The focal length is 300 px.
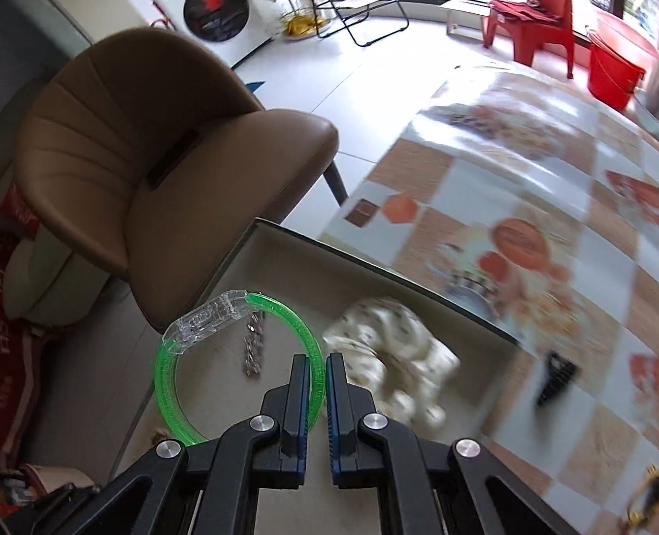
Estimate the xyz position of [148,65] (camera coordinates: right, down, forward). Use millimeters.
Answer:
(-402, -476, 486)

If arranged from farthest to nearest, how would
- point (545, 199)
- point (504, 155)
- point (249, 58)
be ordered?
point (249, 58) → point (504, 155) → point (545, 199)

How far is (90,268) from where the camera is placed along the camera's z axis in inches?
36.86

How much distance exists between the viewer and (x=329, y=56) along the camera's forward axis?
4.706 feet

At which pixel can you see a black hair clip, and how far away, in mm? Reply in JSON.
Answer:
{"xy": [555, 377], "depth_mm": 144}

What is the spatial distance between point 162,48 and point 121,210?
399 millimetres

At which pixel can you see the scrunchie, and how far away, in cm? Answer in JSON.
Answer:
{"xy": [396, 345], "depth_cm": 17.5}

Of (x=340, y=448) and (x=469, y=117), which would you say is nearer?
(x=340, y=448)

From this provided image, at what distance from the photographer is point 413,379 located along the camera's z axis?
15.2cm

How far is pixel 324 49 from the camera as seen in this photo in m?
1.486

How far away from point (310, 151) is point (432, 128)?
10.40 inches

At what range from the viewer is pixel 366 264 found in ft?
0.637

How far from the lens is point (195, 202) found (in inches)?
19.97

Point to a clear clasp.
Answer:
(208, 321)

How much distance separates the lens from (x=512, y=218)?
213 millimetres

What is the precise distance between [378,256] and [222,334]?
14.1 cm

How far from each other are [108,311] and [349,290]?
1374 mm

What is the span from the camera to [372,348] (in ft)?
0.590

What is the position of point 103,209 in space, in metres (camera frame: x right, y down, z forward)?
(-0.507, -0.141, 0.539)
